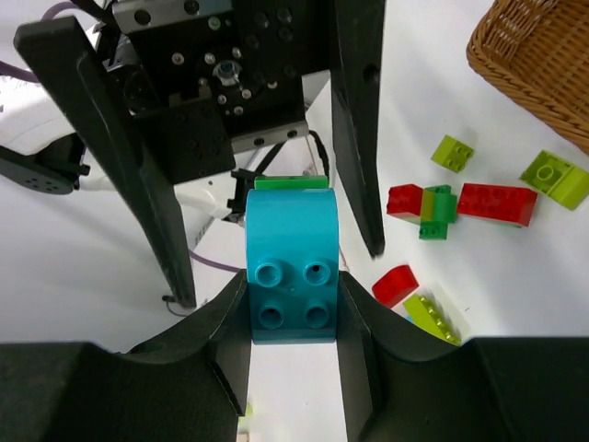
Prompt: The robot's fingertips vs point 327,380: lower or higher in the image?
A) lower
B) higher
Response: B)

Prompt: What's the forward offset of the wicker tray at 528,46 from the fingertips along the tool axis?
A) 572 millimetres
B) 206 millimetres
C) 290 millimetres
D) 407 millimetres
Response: C)

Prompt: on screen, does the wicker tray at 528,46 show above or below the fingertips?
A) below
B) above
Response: B)

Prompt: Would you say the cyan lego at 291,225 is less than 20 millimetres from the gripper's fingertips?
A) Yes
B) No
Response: B)

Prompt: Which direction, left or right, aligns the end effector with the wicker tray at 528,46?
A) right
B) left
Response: A)

